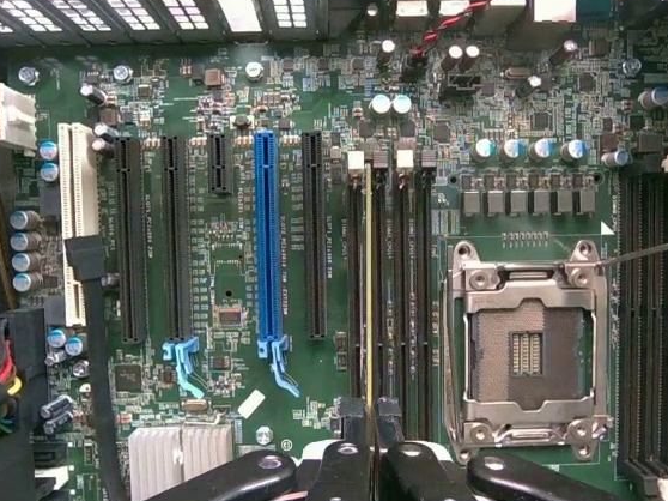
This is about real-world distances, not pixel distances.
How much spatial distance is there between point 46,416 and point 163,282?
0.076 meters

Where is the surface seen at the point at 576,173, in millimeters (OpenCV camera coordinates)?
(111, -35, 213)

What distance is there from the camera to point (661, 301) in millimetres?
214

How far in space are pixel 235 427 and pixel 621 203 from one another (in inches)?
8.08

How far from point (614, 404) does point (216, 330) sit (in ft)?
0.619

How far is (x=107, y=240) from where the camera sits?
213mm

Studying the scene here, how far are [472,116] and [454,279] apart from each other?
0.074 meters

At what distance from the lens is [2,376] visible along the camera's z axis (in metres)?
0.166

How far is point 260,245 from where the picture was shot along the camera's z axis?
207 millimetres

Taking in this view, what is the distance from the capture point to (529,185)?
0.698 ft

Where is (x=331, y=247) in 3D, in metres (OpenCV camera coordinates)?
(-0.001, -0.001, 0.214)

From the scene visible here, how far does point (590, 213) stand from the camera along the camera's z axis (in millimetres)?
213

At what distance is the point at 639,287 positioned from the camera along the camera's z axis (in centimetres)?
21.5

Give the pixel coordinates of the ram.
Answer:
(369,288)

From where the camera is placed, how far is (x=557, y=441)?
211 millimetres
